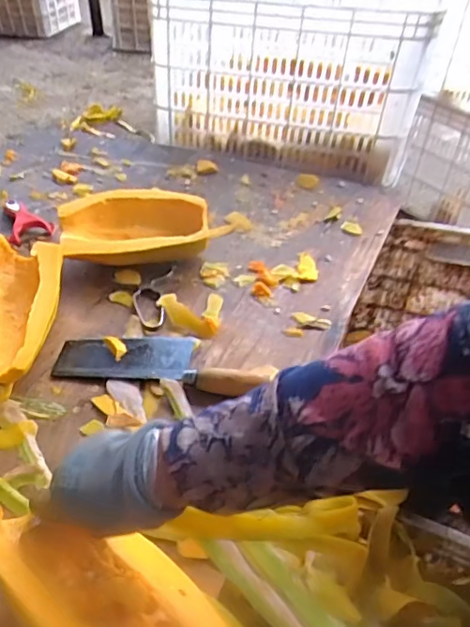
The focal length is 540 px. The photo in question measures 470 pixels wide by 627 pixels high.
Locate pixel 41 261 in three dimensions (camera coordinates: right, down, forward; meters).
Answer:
(-0.259, -0.063, 0.714)

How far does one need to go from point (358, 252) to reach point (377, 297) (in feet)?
1.326

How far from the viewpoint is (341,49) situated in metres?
1.089

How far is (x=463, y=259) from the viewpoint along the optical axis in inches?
46.26

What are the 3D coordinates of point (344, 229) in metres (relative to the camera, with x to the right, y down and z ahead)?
(0.165, -0.118, 0.931)

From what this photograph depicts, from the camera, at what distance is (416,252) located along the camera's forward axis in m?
1.183

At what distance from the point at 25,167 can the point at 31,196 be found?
0.139 meters

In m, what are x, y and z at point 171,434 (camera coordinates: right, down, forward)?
(-0.045, 0.086, 0.364)

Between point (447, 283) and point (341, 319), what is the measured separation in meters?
0.532

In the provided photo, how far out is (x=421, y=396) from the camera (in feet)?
1.030

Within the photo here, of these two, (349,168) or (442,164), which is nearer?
(349,168)

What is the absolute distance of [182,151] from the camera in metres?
1.121

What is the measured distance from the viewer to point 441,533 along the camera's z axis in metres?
0.620

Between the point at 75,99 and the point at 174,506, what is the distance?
237.6 cm

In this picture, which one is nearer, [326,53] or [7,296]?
[7,296]

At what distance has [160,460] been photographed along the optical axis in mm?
353

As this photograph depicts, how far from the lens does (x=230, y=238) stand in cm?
89.8

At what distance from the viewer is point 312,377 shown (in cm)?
34.7

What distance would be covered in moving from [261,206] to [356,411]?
2.253 ft

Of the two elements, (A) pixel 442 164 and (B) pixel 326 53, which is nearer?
(B) pixel 326 53

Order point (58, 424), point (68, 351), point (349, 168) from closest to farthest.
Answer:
point (58, 424), point (68, 351), point (349, 168)

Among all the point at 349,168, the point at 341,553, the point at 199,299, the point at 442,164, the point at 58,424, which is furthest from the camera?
the point at 442,164

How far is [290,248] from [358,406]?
57.6 cm
